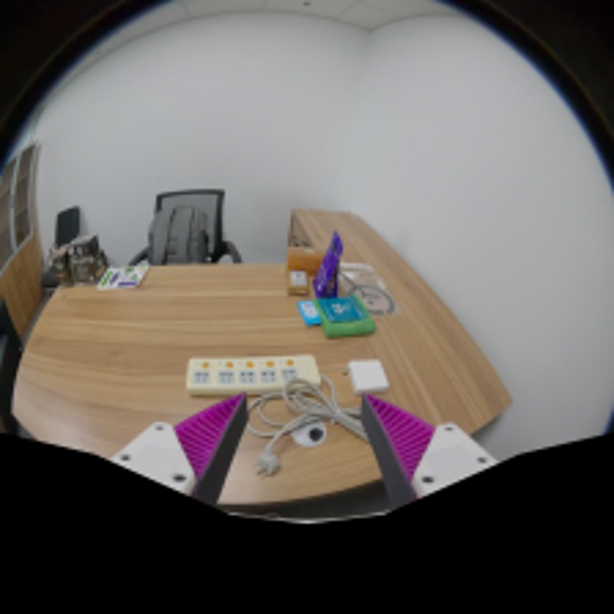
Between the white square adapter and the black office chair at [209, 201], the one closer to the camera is the white square adapter.
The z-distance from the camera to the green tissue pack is 0.646 metres.
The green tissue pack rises 0.032 metres from the table.
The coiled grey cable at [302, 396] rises 0.034 metres from the table.
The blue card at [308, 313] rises 0.020 metres from the table.
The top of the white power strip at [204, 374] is 0.034 metres above the table.
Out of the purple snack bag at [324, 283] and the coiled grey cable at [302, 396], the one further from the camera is the purple snack bag.
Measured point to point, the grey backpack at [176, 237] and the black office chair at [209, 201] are 0.280 metres apart.
